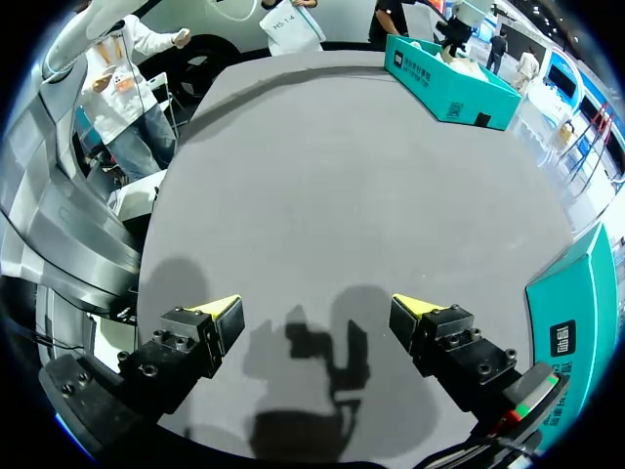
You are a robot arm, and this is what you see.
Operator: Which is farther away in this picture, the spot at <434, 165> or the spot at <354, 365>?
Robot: spot at <434, 165>
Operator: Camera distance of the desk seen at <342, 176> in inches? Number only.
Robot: 12.0
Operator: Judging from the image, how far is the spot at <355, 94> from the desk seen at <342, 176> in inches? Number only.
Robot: 11.6
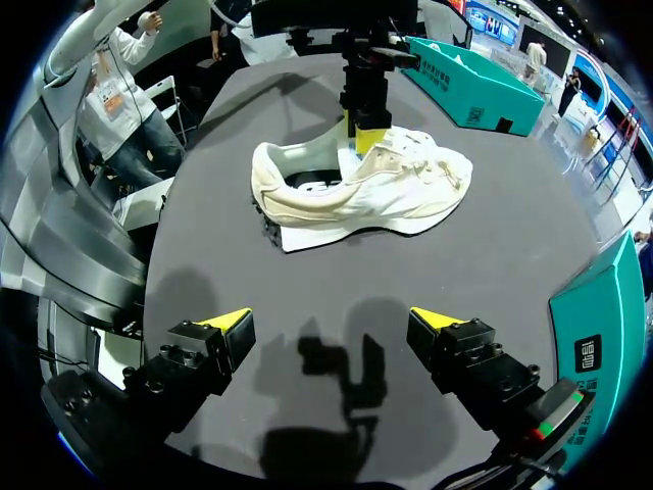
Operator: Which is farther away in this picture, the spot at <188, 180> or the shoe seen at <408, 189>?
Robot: spot at <188, 180>
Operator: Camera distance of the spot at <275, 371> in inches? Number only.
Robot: 7.6
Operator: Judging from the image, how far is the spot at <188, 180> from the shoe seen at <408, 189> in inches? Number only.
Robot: 15.0
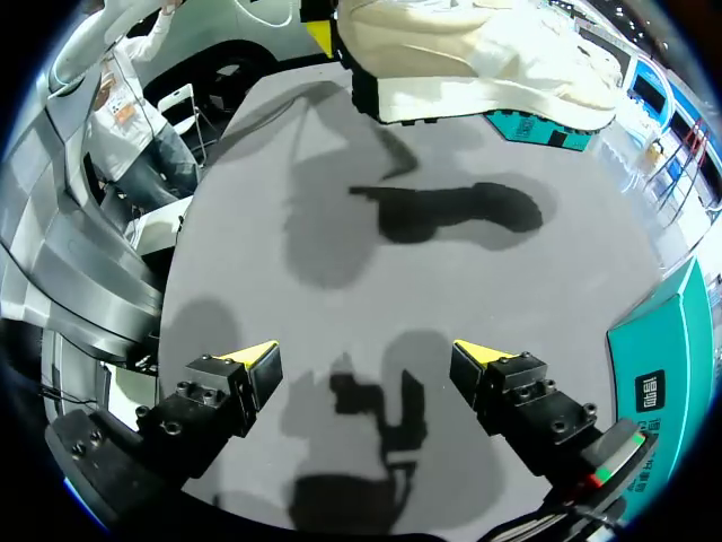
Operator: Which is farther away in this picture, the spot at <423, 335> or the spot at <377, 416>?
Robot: spot at <423, 335>
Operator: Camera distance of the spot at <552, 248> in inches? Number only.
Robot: 10.2
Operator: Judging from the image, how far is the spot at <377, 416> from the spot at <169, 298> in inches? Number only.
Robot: 12.3
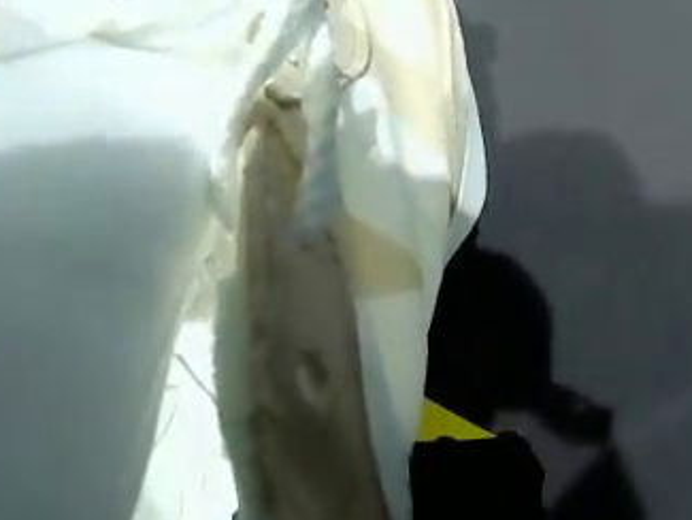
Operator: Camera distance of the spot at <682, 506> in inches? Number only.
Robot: 5.7
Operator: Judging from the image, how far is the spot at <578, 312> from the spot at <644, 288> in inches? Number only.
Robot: 1.2
